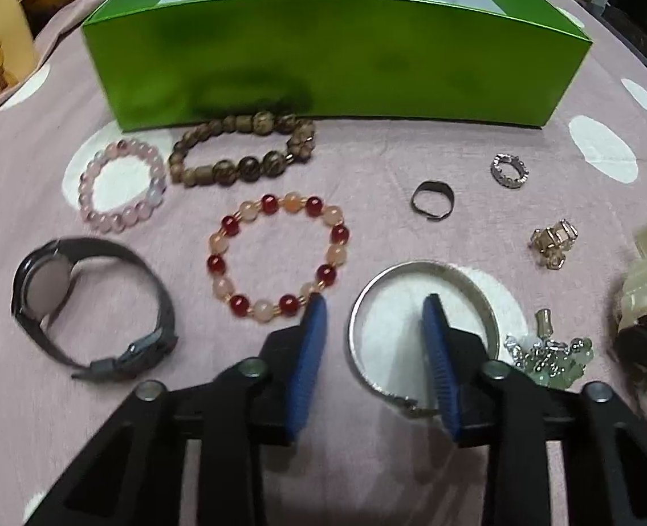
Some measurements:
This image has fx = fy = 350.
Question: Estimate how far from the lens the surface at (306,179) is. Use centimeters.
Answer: 16.3 cm

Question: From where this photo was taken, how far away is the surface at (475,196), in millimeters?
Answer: 162 mm

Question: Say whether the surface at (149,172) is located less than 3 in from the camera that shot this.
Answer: nope

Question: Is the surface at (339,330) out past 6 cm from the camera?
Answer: yep

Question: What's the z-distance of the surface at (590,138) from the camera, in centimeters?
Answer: 19.2 cm

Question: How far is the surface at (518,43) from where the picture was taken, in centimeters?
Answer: 13.2 cm

